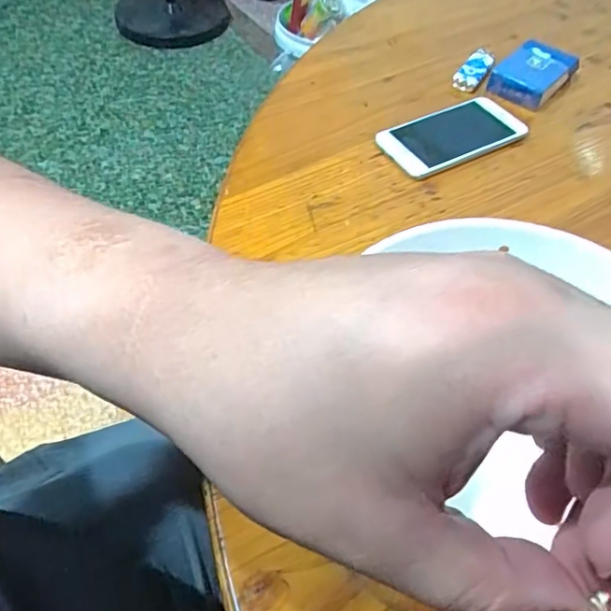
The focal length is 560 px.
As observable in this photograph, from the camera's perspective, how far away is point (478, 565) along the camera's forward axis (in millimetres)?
133

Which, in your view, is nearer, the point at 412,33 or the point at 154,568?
the point at 154,568

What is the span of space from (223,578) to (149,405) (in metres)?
0.18

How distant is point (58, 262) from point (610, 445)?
15.2cm

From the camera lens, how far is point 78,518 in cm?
44.6

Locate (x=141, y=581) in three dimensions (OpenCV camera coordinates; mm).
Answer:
(-126, 213, 435)

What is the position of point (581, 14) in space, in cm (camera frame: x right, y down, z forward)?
(32.2, -34.0, 65.8)

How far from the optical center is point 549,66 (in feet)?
1.80

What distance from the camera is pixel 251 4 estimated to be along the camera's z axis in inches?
89.79

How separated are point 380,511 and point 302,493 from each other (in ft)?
0.06

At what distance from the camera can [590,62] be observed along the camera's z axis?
60.4 centimetres

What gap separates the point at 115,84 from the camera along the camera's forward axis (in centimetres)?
192.5

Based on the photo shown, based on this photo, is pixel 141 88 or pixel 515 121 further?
pixel 141 88

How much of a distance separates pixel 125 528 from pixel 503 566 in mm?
388

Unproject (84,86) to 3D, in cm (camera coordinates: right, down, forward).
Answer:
(-74.8, -74.2, 191.1)

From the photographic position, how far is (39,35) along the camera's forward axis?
2.16m

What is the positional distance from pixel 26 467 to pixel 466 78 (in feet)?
1.76

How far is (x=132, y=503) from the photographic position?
0.46 m

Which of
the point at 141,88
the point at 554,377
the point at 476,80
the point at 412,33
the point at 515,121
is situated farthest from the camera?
the point at 141,88

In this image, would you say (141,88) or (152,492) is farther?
(141,88)

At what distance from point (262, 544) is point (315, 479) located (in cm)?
19.3

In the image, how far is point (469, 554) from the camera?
132mm

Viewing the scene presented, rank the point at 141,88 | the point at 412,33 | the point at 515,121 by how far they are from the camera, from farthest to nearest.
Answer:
the point at 141,88 > the point at 412,33 > the point at 515,121
